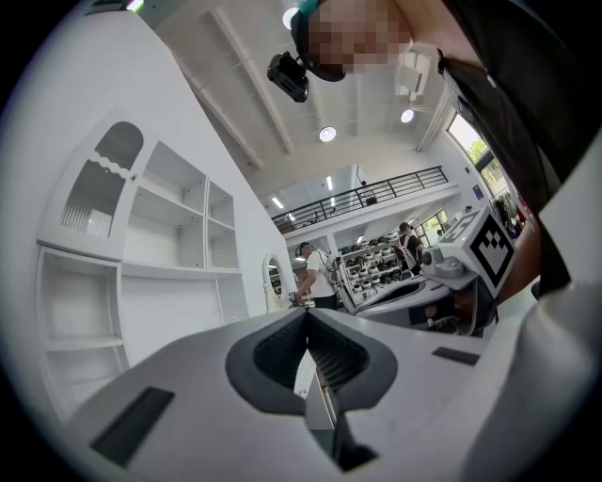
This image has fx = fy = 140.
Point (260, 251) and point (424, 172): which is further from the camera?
point (424, 172)
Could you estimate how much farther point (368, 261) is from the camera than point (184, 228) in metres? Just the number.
3.61
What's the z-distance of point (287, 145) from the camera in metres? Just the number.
4.88
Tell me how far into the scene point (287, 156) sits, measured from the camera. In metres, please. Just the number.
5.24
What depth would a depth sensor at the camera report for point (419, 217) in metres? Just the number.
5.31
